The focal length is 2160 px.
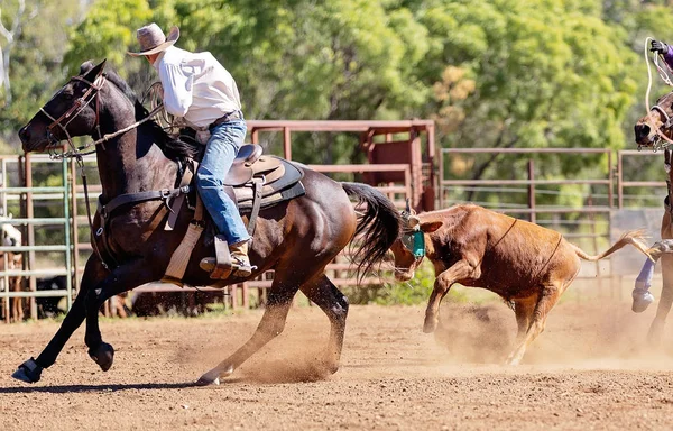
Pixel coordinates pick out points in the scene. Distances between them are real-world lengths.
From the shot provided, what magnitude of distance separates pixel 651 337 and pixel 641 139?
6.75ft

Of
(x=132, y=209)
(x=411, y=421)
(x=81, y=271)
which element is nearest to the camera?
(x=411, y=421)

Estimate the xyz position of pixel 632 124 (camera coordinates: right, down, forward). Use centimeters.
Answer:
(826, -256, 6041)

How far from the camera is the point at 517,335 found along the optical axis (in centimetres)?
1875

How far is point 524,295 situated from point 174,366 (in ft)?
10.5

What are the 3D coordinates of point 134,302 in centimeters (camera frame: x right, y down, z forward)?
(-251, 108, 2677)

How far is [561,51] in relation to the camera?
1793 inches

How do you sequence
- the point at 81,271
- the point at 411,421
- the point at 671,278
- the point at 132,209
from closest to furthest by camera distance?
the point at 411,421 → the point at 132,209 → the point at 671,278 → the point at 81,271

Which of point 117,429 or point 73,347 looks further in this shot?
point 73,347

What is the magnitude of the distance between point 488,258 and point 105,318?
8562mm

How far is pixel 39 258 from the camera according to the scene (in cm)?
4425

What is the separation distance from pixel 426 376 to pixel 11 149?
41293 millimetres

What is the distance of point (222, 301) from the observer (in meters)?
28.1

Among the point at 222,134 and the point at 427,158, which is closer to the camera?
the point at 222,134

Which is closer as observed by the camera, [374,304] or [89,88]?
[89,88]

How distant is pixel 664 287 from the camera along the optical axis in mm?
18078

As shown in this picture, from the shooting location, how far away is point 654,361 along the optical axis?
18.0 metres

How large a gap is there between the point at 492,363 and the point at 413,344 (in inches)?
106

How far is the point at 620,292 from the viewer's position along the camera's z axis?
30.5 m

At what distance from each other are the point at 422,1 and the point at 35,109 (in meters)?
10.8

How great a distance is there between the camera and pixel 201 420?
39.5 ft

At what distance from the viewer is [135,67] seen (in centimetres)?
4919

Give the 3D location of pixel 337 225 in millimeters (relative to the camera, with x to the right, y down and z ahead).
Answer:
(4, 70, 15906)
